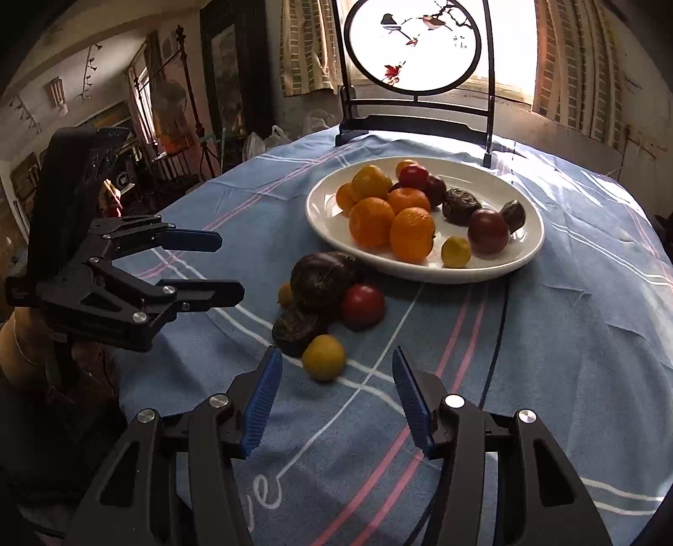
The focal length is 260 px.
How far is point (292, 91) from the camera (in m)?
1.016
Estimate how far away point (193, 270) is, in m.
0.255
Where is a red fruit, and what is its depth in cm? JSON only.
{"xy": [363, 305], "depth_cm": 16.5}
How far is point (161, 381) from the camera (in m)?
0.139
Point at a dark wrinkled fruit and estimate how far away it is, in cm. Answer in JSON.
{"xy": [295, 330], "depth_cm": 16.5}
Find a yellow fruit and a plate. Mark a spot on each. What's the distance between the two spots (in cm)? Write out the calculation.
Yellow fruit: pixel (323, 357), depth: about 14.4 cm
Plate: pixel (522, 261), depth: about 15.9 cm
Offset across the image: about 15.9 cm
Depth offset = 15.9 - 14.4 = 1.5 cm
Total distance = sqrt(offset across the image^2 + depth offset^2) = sqrt(15.9^2 + 1.5^2) = 16.0 cm
